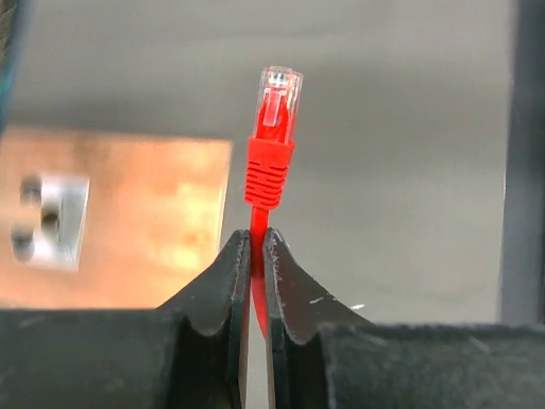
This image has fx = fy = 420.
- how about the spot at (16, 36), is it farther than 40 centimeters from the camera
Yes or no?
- no
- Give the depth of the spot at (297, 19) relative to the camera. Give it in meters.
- approx. 0.457 meters
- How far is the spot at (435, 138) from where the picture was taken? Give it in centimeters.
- approx. 40.6 centimeters
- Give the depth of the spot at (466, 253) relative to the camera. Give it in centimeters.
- approx. 38.7 centimeters
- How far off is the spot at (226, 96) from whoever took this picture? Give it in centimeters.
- approx. 46.6 centimeters
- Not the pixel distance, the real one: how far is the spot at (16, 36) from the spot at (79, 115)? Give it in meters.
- approx. 0.328 meters
